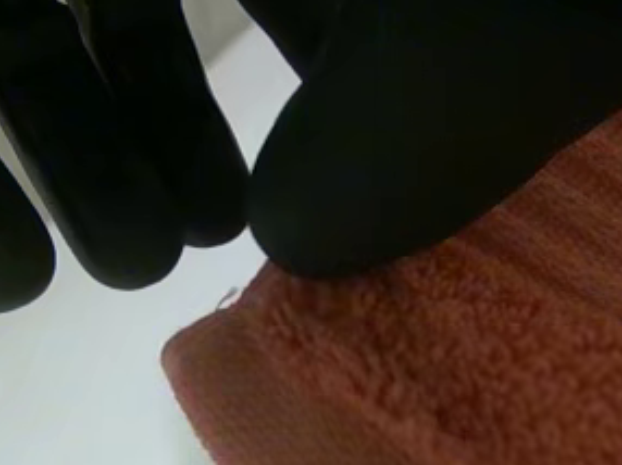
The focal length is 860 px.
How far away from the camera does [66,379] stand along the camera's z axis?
1.311 ft

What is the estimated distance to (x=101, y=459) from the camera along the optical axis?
0.33 m

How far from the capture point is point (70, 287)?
0.49 meters

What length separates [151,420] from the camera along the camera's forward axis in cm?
32.2

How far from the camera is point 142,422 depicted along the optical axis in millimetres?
326
